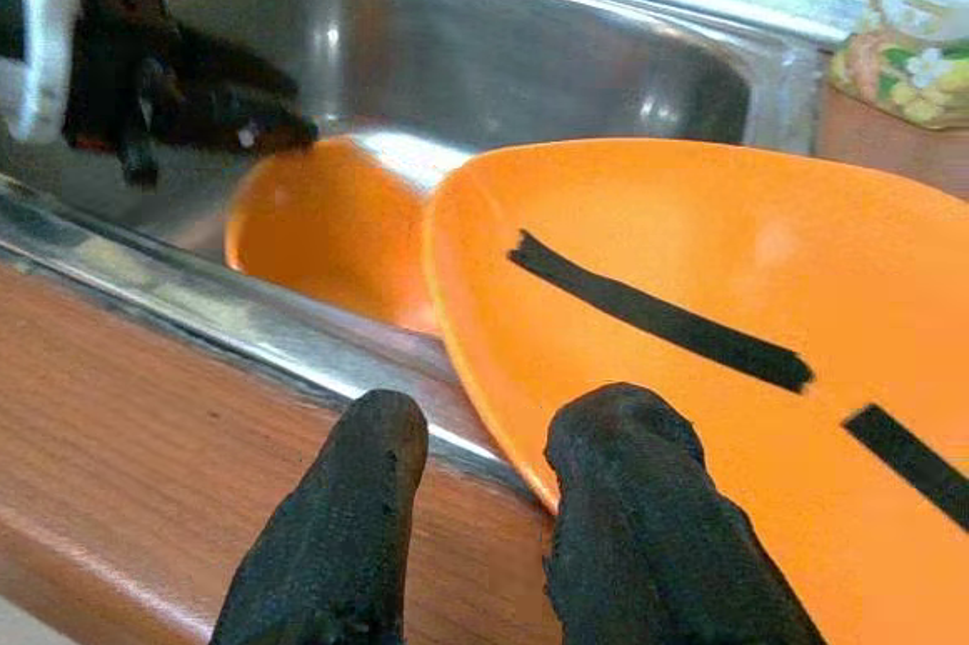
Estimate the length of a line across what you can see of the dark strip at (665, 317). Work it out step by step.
Actual size ≈ 9.3 cm
Edges: (514, 250), (808, 381)
Size in pixels = √((808 - 514)² + (381 - 250)²) = 322 px
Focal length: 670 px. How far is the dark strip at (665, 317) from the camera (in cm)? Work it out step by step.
Depth = focal length × actual size / size in pixels = 670 × 9.3 / 322 = 19.4 cm
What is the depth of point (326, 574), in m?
0.063
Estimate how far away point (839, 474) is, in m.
0.172
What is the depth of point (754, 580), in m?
0.061
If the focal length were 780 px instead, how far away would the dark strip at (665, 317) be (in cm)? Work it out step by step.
Depth = focal length × actual size / size in pixels = 780 × 9.3 / 322 = 22.5 cm
